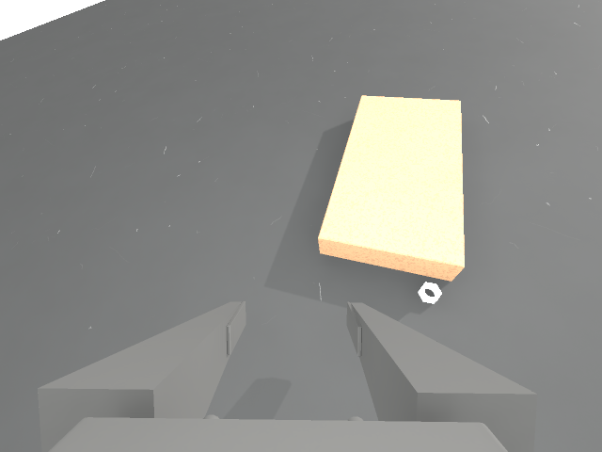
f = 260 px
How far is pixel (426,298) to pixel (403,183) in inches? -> ~4 inches.
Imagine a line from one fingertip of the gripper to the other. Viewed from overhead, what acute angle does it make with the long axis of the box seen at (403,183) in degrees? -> ~74°.
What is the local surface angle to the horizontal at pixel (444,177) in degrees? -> ~0°.
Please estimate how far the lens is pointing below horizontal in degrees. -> ~56°.
